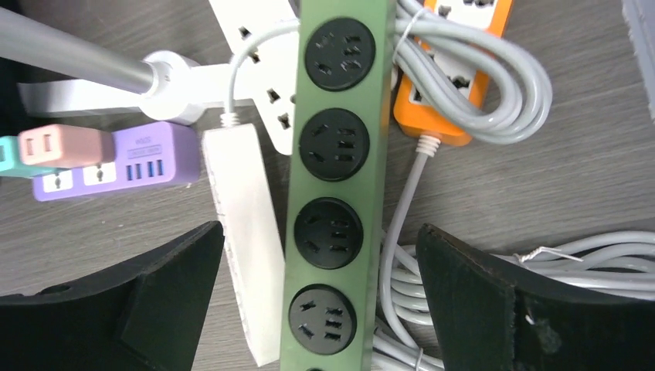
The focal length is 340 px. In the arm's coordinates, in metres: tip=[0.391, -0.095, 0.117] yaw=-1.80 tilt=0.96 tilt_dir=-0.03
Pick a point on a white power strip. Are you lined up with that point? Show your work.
White power strip: at (230, 143)
Going straight down, the gripper lands at: (327, 227)
Offset right in the image ≈ -0.071 m
Offset up in the image ≈ 0.051 m
Image right, in the arm's axes = (cos(yaw), sin(yaw)) = (cos(-1.80), sin(-1.80)) = (-0.227, -0.974)
Image up, in the arm's axes = (-sin(yaw), cos(yaw)) = (0.974, -0.227)
Move = offset right · image right + offset up · image up = -0.071 · (-0.227, -0.974) + 0.051 · (0.974, -0.227) = (0.066, 0.058) m
New position = tip + move = (0.391, -0.095) + (0.066, 0.058) = (0.457, -0.037) m
Length of the move = √(0.066² + 0.058²) = 0.088 m
Lined up (within 0.02 m)? 0.088 ≥ 0.02, so no
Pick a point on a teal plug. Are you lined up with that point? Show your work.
Teal plug: at (30, 170)
Going straight down, the gripper lands at: (327, 227)
Offset right in the image ≈ -0.254 m
Offset up in the image ≈ 0.040 m
Image right, in the arm's axes = (cos(yaw), sin(yaw)) = (cos(-1.80), sin(-1.80)) = (-0.227, -0.974)
Image up, in the arm's axes = (-sin(yaw), cos(yaw)) = (0.974, -0.227)
Move = offset right · image right + offset up · image up = -0.254 · (-0.227, -0.974) + 0.040 · (0.974, -0.227) = (0.097, 0.238) m
New position = tip + move = (0.391, -0.095) + (0.097, 0.238) = (0.488, 0.143) m
Length of the move = √(0.097² + 0.238²) = 0.257 m
Lined up (within 0.02 m)? 0.257 ≥ 0.02, so no
